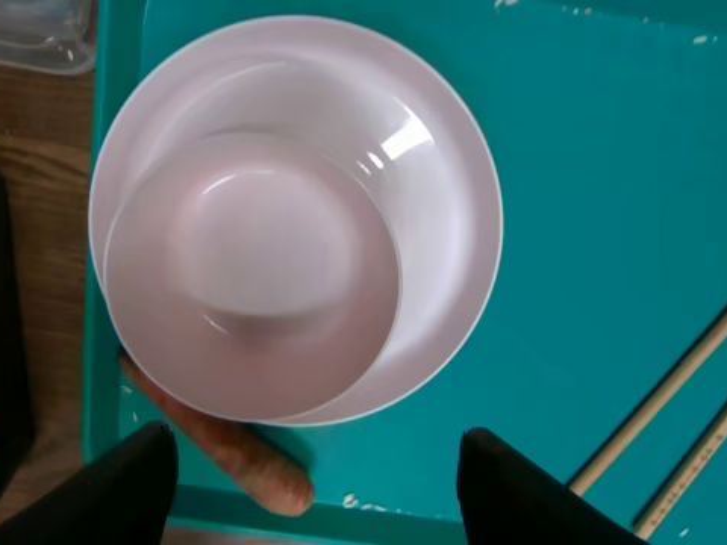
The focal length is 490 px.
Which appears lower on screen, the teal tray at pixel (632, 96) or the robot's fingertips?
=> the robot's fingertips
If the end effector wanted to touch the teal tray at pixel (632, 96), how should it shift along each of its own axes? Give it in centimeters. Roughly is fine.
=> 15 centimeters to the right, 5 centimeters up, 17 centimeters forward
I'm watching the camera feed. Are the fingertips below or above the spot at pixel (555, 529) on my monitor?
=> above
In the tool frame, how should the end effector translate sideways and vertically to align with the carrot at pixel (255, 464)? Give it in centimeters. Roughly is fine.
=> 3 centimeters to the left, 12 centimeters down
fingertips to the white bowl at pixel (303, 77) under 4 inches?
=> no
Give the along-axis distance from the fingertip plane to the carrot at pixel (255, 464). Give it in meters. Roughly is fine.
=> 0.11 meters
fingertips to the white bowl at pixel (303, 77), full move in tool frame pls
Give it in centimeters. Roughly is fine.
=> 1 centimeter to the left, 5 centimeters up, 17 centimeters forward
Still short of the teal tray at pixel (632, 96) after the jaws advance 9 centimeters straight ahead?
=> yes
